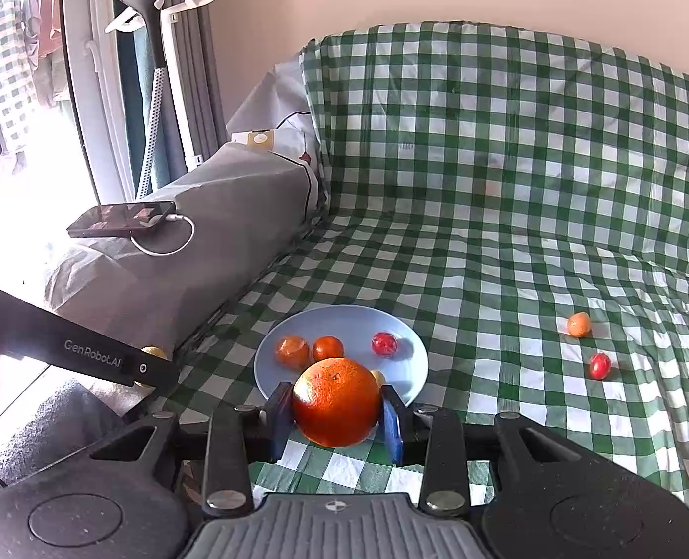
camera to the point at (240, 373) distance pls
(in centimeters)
Roughly 42.7 centimeters from the viewpoint.
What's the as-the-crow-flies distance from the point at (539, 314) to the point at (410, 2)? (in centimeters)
Around 76.9 centimeters, point to point.
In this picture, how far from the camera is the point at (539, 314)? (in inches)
19.4 inches.
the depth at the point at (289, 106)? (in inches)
I'd estimate 31.4 inches.
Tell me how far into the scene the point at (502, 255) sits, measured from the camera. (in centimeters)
Around 62.8 centimeters.
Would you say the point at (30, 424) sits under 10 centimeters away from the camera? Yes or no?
no
